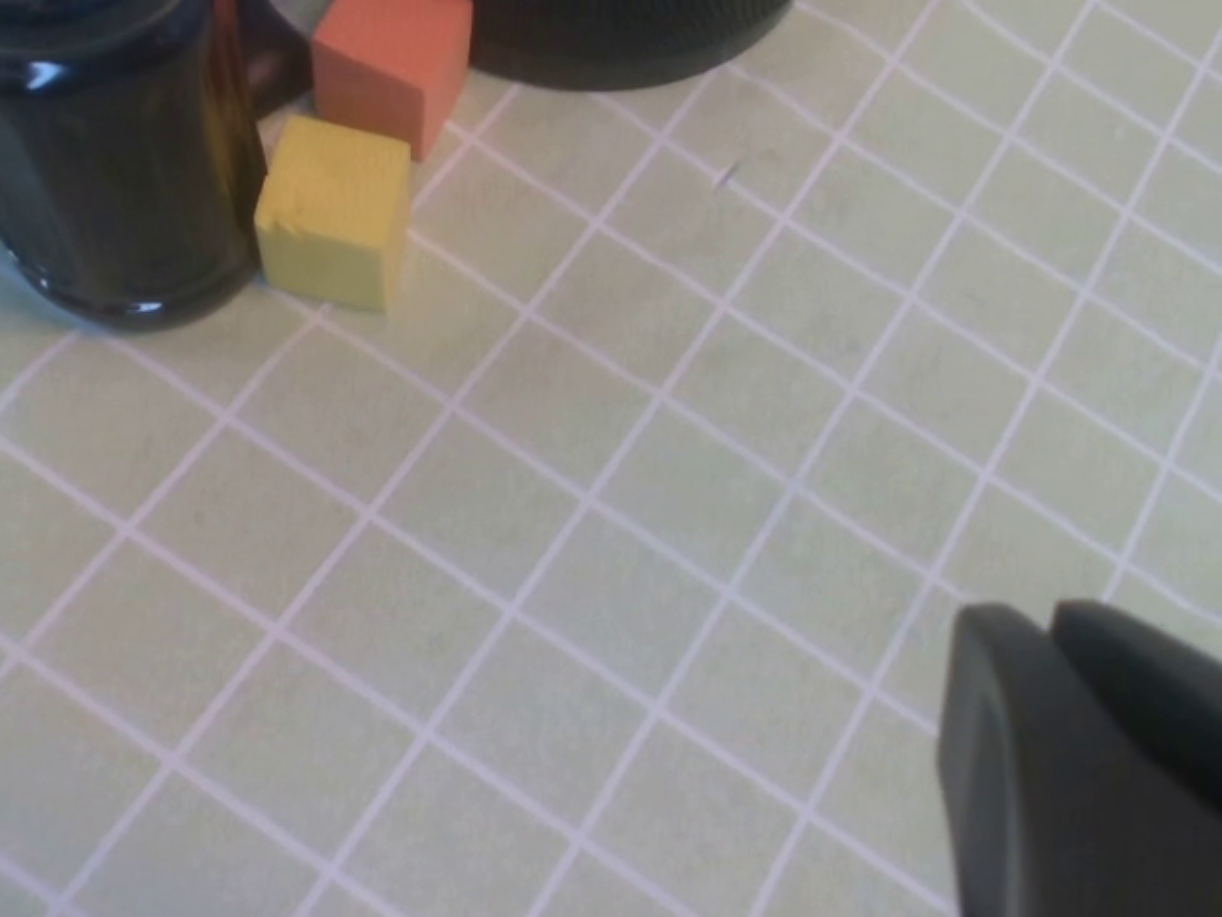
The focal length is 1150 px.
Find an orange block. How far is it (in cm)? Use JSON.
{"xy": [388, 56], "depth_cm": 34.0}
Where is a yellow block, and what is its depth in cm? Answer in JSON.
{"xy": [333, 211], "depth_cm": 32.0}
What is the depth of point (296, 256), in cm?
32.9
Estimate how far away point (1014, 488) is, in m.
0.370
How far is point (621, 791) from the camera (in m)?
0.316
